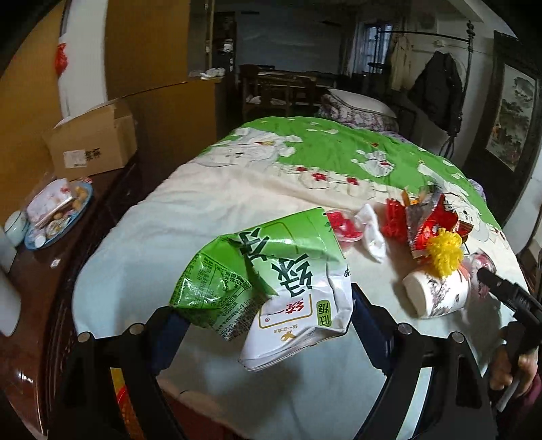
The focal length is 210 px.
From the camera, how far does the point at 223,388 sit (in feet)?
0.448

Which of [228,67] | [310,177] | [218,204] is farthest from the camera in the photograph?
[228,67]

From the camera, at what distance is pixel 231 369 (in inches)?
5.89

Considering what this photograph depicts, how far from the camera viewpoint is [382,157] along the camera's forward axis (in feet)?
1.585

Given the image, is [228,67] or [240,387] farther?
[228,67]

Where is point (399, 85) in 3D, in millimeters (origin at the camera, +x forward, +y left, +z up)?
(1519, -1363, 1556)

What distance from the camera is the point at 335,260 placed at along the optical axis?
0.095 metres

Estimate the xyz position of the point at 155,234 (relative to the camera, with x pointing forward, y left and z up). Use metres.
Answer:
(0.244, 0.154, -0.005)

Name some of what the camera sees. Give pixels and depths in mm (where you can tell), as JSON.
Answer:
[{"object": "white tissue", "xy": [373, 237], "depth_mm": 245}, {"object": "cardboard box", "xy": [91, 142]}, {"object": "red snack bag", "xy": [430, 220], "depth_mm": 218}, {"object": "yellow pom-pom", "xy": [444, 254], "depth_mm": 170}, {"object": "tipped white cup", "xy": [437, 294], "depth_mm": 168}]

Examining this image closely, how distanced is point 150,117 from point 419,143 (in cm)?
238.4

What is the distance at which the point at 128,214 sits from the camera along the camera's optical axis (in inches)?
11.12

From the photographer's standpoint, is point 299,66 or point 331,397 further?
point 299,66

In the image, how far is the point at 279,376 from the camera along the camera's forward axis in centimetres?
14.7

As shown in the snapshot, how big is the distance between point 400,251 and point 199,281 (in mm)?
269

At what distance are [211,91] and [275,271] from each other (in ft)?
3.017

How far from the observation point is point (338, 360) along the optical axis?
0.158 meters

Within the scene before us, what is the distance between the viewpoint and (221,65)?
8.936ft

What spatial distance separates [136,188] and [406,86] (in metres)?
2.599
